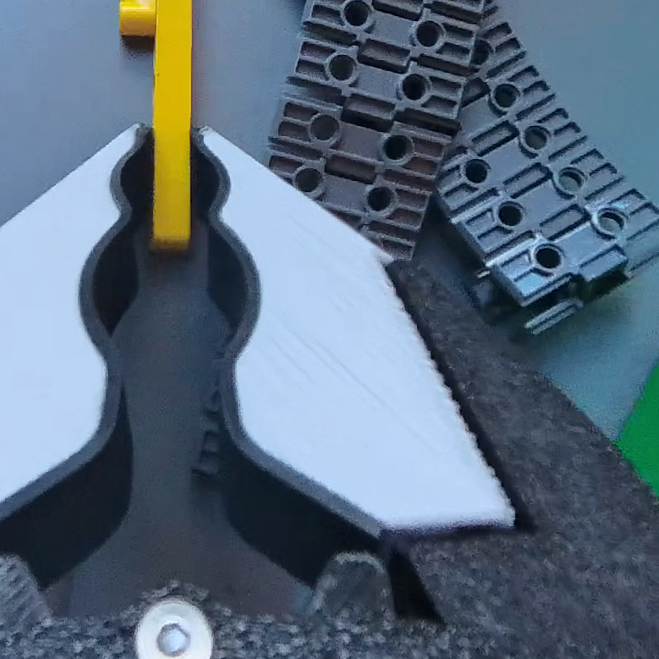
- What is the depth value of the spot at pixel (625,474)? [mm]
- 81 mm.
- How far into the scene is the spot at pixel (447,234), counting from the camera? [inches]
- 7 in.
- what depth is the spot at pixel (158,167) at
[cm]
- 14 cm.
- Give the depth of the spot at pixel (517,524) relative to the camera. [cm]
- 7 cm.
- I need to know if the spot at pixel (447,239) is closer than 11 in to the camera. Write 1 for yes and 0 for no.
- 1
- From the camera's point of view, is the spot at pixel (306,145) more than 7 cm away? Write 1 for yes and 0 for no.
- 1
